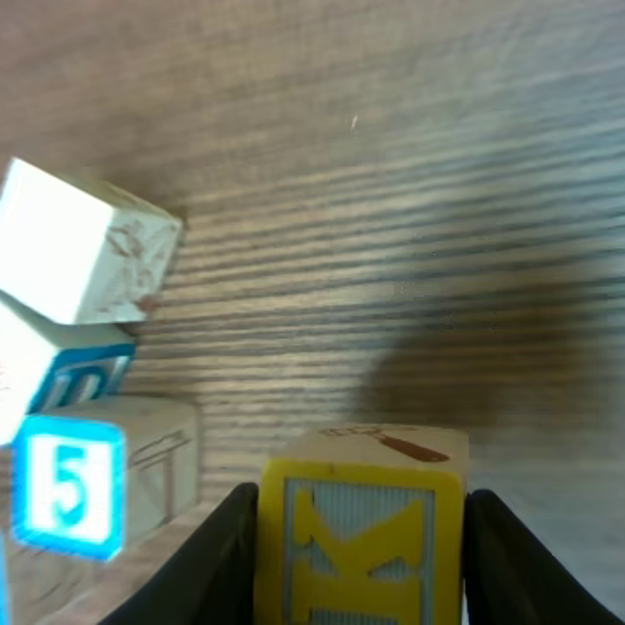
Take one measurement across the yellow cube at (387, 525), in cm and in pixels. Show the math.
Actual span ≈ 2.9 cm
Opposite edges: (259, 525), (462, 525)
Apparent span = 462 - 259 = 203 px
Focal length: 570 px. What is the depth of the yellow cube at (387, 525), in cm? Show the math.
Distance = focal length * actual span / apparent span = 570 * 2.9 / 203 = 8.1 cm
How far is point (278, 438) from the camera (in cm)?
14.7
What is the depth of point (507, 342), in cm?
13.1
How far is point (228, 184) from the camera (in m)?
0.151
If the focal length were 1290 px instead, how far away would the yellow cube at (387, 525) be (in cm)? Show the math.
Distance = focal length * actual span / apparent span = 1290 * 2.9 / 203 = 18.4 cm
